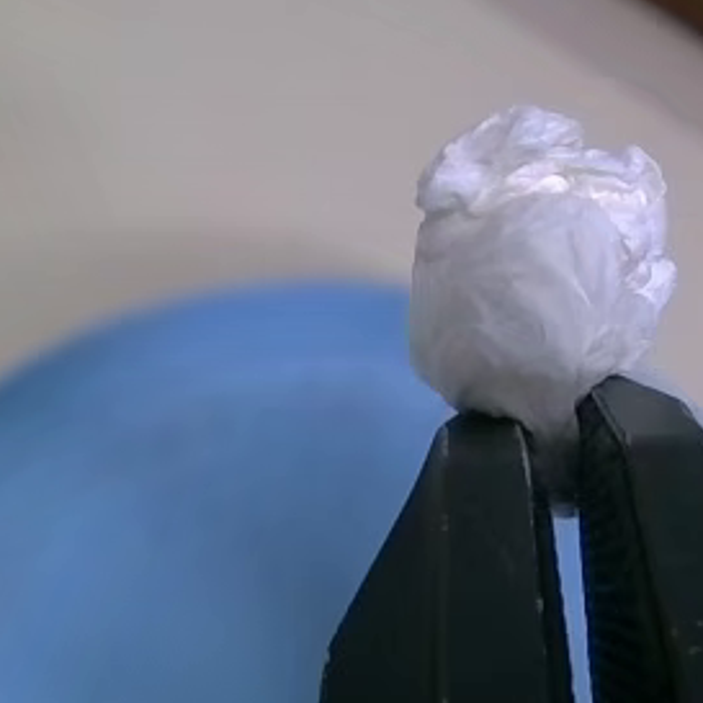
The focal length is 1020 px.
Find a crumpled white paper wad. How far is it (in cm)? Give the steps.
Pixel: (542, 266)
Opposite edges: (418, 229), (661, 314)
Size in pixels = sqrt((661 - 418)^2 + (314 - 229)^2) = 257 px
True size ≈ 2.5 cm
Distance from the camera = focal length * true size / size in pixels = 1020 * 2.5 / 257 = 9.9 cm
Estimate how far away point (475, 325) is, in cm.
9.2
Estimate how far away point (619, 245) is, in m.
0.09
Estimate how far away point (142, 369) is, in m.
0.20
